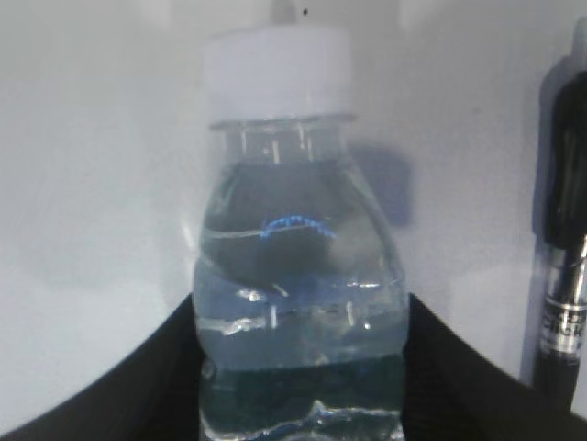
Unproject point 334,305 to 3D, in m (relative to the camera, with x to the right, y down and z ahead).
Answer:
(0.008, 0.021, 0.093)

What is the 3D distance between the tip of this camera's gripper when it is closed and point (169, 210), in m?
0.054

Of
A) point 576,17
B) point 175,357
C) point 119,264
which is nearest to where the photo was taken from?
point 175,357

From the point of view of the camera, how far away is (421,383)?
3.63 inches

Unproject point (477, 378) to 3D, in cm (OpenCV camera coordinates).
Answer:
(3.1, 3.0, 7.8)

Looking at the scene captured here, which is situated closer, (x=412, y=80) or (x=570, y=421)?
(x=570, y=421)

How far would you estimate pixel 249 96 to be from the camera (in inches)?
5.13

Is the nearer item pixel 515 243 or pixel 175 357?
pixel 175 357

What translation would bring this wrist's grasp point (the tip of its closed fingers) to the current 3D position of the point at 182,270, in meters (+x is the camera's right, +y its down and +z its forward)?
(-0.038, -0.011, 0.024)

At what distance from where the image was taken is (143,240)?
143 mm

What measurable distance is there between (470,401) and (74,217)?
12.2 centimetres

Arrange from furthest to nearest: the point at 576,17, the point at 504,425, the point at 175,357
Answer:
the point at 576,17 > the point at 175,357 > the point at 504,425

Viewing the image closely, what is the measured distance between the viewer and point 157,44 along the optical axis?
12.9 centimetres

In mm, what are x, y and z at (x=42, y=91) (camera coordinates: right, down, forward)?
(-73, -33, 133)

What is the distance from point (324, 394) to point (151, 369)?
34mm

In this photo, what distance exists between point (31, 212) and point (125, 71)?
54mm

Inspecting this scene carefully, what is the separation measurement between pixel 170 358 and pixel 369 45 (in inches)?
3.75

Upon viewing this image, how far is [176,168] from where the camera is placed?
137mm

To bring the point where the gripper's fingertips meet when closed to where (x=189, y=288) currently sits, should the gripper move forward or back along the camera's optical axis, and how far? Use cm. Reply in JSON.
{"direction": "forward", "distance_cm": 2.6}

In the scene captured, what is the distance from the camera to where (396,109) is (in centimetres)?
13.1

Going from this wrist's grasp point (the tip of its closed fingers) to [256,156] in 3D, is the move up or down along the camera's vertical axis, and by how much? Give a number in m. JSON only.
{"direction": "up", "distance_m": 0.046}

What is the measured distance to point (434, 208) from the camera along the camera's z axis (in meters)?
0.137

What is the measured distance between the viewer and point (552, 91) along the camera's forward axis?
0.420ft

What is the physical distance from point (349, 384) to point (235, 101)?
82mm

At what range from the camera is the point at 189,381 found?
0.309 ft

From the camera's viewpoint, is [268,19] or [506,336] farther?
[506,336]

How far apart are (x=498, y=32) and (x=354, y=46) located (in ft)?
0.129
